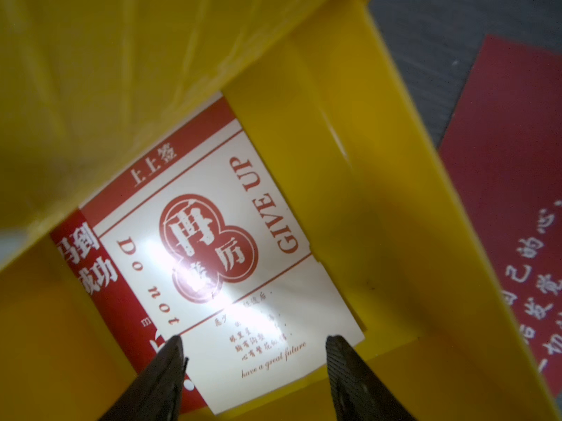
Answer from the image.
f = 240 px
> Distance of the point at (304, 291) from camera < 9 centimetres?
no
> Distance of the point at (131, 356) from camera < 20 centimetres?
yes
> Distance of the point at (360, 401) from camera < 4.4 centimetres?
no
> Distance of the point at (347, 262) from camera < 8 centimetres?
no
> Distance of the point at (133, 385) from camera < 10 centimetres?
yes
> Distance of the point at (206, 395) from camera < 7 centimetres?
no
